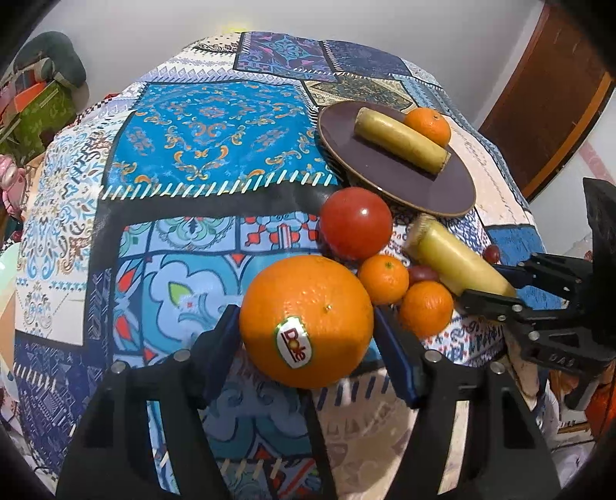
Q1. Scanning the photo from its left edge to its right, does the centre come after or before the small dark red fruit near (492, 252)?
A1. Before

Q2. A robot reported the large orange near (307, 316) as the less distant object compared with the tomato near (356, 219). Was that report accurate?
A2. Yes

Q3. Making a collage where they overlap and the real depth order is kept, which of the tomato near (356, 219) or the large orange near (307, 316) goes behind?
A3. The tomato

Q4. After rotating the photo 90 degrees counterclockwise, is the small dark red fruit near (492, 252) lower or higher than the tomato near (356, 219)?
A4. Higher

